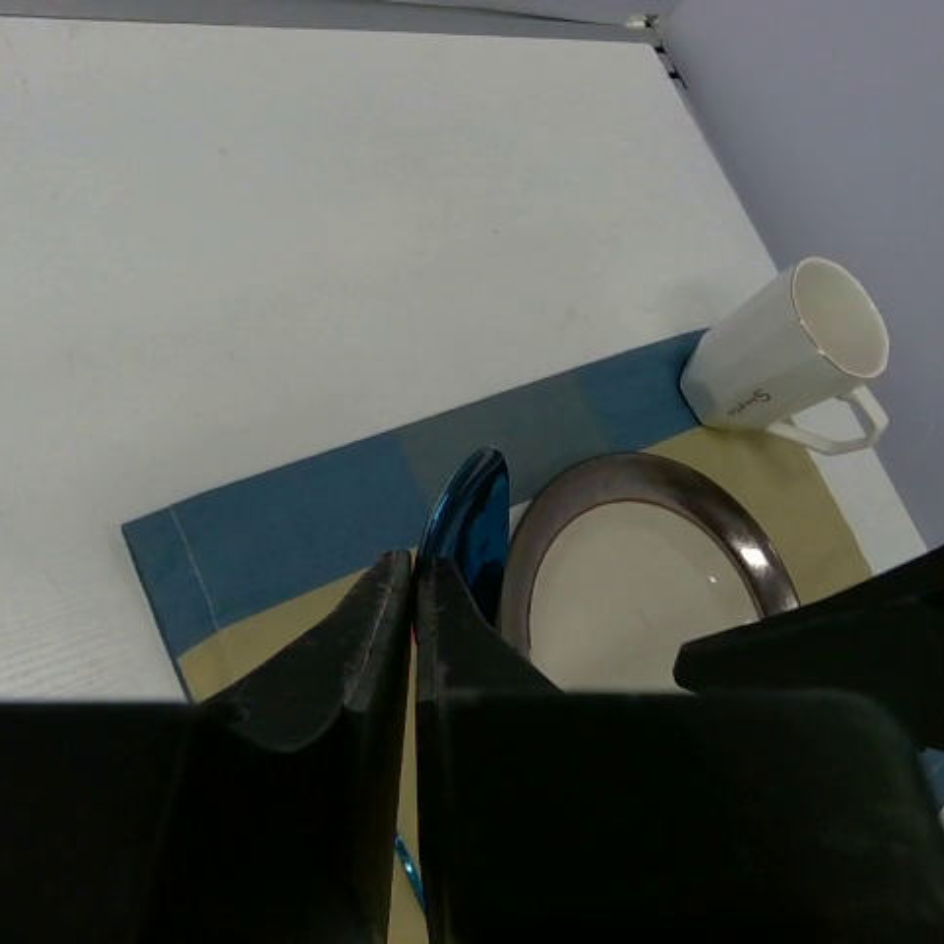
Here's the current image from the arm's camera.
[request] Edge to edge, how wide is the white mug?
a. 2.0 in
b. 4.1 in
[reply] b
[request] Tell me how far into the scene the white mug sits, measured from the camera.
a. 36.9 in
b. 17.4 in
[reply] b
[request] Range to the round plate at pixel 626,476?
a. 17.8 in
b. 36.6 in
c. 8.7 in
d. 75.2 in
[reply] a
